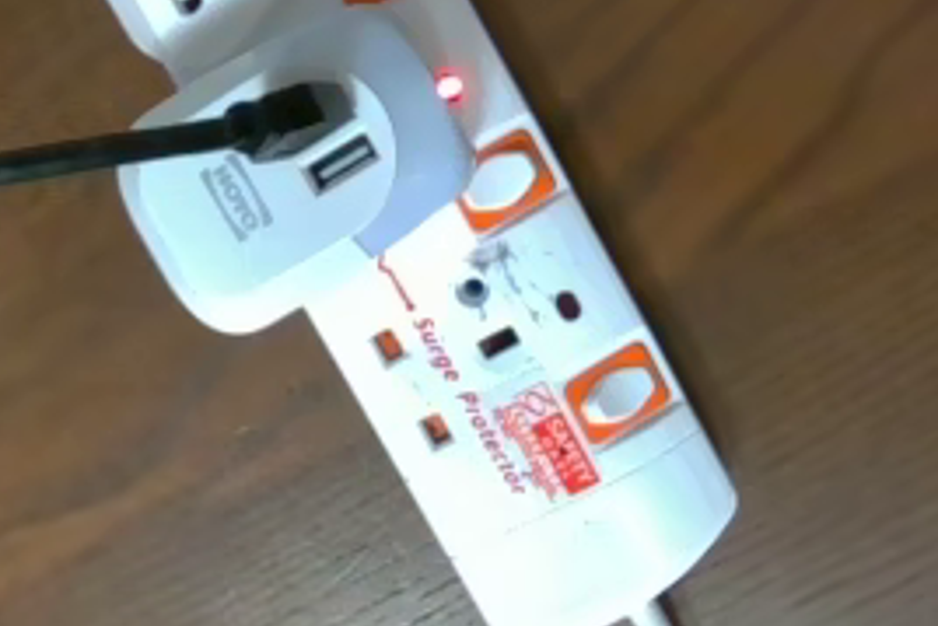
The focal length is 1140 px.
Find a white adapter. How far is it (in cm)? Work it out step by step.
Location: (260, 229)
Opposite edges: (150, 246), (432, 91)
Size in the image = sqrt((432 - 150)^2 + (246 - 91)^2) = 322 px
Real size ≈ 6.4 cm
Distance from the camera = focal length * real size / size in the image = 1140 * 6.4 / 322 = 22.7 cm
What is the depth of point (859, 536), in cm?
27.5
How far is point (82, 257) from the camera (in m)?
0.296
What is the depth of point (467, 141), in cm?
22.3
